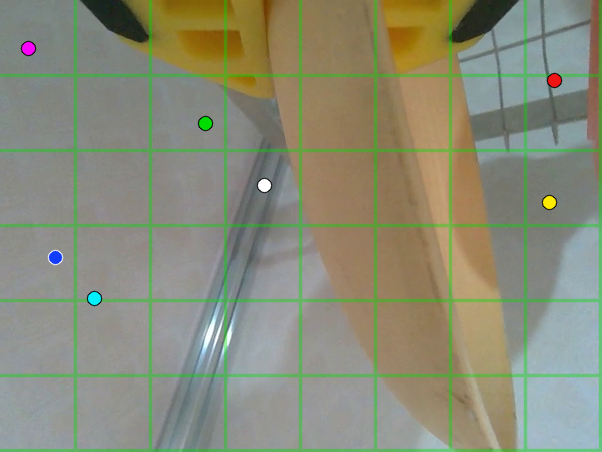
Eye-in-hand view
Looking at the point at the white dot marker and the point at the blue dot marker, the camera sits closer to the point at the blue dot marker.
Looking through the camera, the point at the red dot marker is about 37.8 cm away.
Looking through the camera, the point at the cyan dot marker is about 31.5 cm away.
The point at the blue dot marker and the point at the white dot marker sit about 25.7 cm from each other.
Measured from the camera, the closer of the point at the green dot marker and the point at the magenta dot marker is the point at the magenta dot marker.
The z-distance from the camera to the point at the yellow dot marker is 31.3 cm.
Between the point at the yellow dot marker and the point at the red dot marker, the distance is 15.4 cm.
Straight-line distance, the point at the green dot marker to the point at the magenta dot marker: 18.6 cm.
